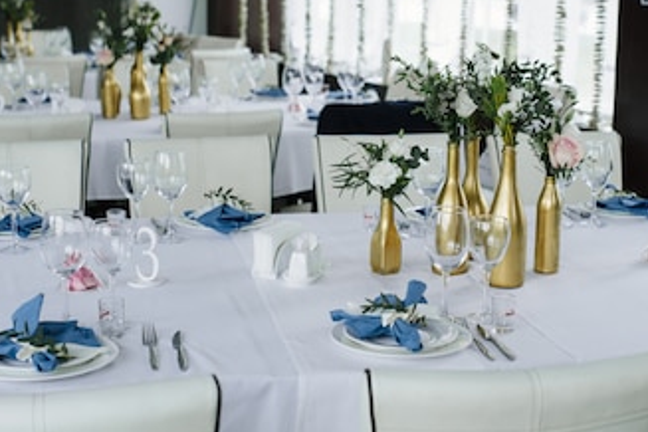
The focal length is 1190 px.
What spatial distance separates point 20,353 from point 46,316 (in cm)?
38

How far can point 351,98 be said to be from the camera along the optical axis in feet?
21.6

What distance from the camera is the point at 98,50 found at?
6346 millimetres

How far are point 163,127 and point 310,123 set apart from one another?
811 mm

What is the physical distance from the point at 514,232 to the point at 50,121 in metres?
2.58

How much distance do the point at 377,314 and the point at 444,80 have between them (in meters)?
0.66

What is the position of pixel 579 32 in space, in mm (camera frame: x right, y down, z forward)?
(1502, -1077, 6930)

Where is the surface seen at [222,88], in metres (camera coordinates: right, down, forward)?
(-0.63, -0.79, 7.43)

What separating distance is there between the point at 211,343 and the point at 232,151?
5.93ft

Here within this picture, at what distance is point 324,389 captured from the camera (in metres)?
2.25

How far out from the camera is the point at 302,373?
226cm

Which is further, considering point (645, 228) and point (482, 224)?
point (645, 228)

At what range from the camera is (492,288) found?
290 centimetres

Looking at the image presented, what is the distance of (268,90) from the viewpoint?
22.7ft

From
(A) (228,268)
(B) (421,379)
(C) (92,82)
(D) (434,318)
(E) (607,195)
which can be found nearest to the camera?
(B) (421,379)

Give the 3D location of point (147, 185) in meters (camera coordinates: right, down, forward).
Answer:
(-0.49, -0.09, 3.34)

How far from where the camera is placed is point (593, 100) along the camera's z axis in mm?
6798

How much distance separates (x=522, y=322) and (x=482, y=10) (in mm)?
5636

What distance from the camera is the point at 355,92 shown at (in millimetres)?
6541

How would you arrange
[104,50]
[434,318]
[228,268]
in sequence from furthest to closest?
[104,50] → [228,268] → [434,318]

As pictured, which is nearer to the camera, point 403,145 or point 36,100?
point 403,145

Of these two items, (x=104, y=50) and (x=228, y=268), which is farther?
(x=104, y=50)

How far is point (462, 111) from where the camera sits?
2.84 metres
